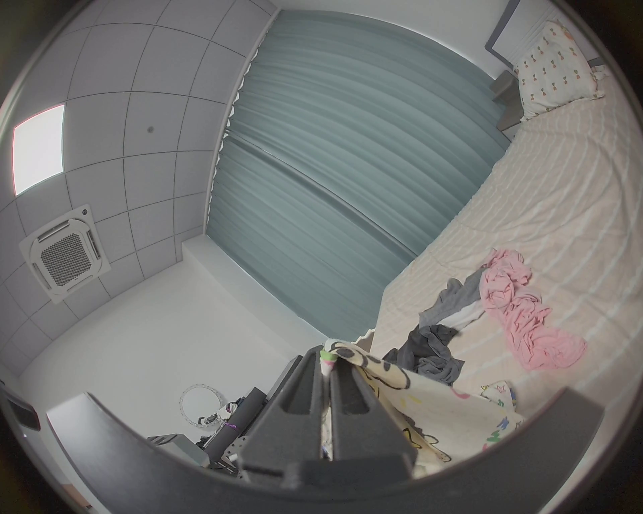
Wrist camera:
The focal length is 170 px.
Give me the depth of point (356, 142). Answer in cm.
124.4 centimeters
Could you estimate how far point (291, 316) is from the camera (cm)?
232.1 centimeters
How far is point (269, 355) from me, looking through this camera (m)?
2.130 meters
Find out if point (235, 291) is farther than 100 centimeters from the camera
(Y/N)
Y
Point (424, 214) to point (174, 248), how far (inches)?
127.5 inches
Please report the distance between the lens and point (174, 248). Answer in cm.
217.6 centimeters
